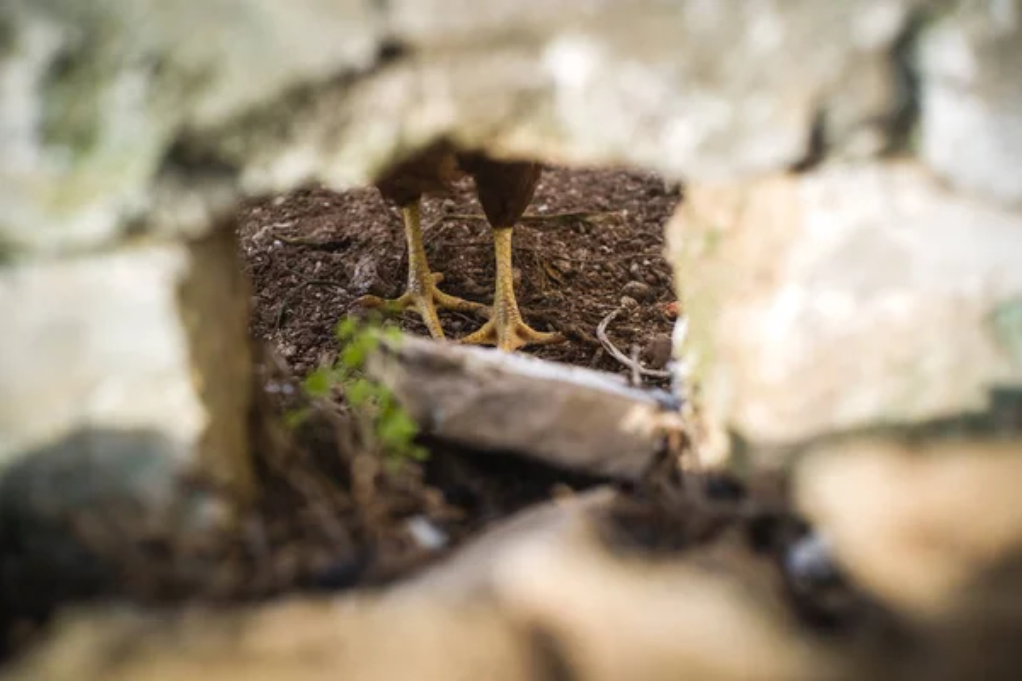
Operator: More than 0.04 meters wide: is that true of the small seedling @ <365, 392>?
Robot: yes
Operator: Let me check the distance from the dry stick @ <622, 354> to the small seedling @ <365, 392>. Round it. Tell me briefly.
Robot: Roughly 0.31 meters.
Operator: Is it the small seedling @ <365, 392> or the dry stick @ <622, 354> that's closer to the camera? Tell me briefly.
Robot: Looks like the small seedling.
